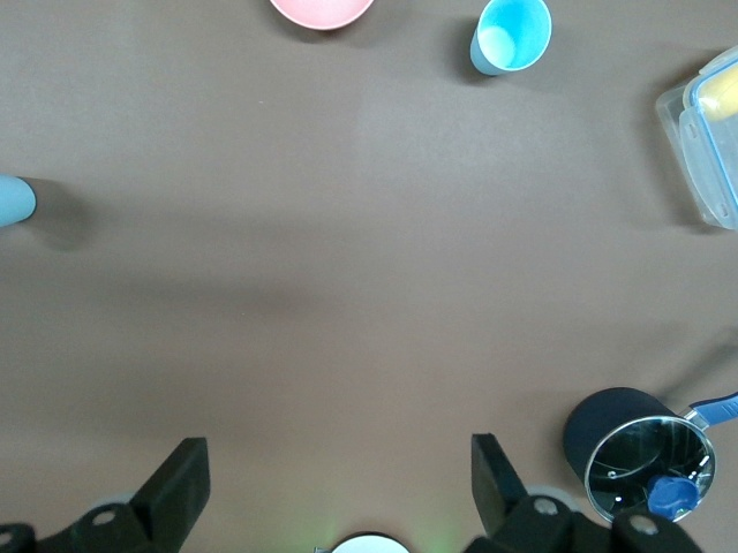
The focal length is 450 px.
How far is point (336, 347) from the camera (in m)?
0.63
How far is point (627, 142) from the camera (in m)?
0.56
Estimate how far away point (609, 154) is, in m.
0.57
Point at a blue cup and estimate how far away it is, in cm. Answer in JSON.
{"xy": [16, 195], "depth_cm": 52.7}
